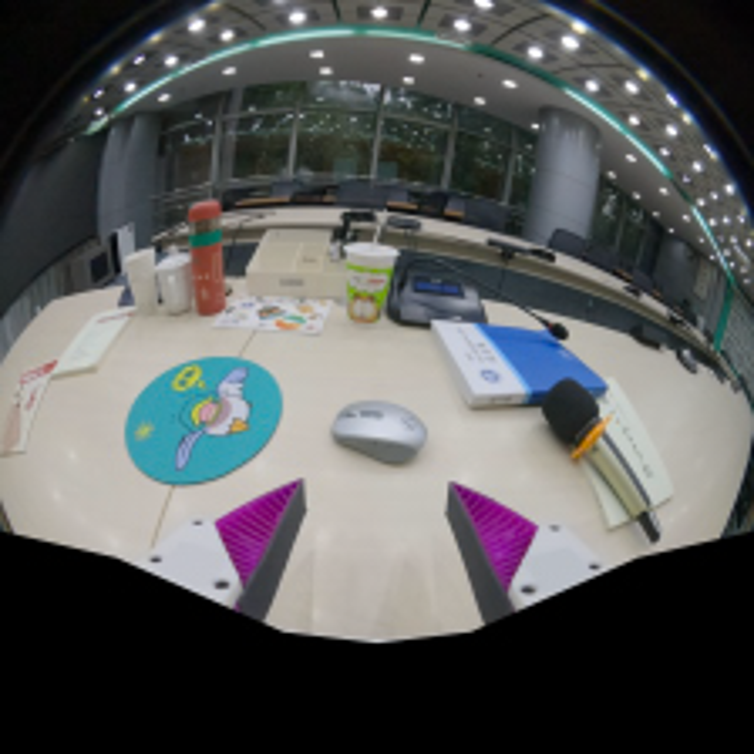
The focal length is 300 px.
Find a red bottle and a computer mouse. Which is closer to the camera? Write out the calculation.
Red bottle: pixel (207, 257), depth ≈ 44.0 cm
Computer mouse: pixel (382, 429), depth ≈ 28.8 cm
Depths: 28.8 < 44.0
Answer: computer mouse
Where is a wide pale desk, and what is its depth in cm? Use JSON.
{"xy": [405, 506], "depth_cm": 25.6}
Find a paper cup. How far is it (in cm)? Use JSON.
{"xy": [368, 281], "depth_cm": 45.6}
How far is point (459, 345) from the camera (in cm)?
46.1
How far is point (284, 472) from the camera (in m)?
0.268
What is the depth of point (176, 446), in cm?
26.2
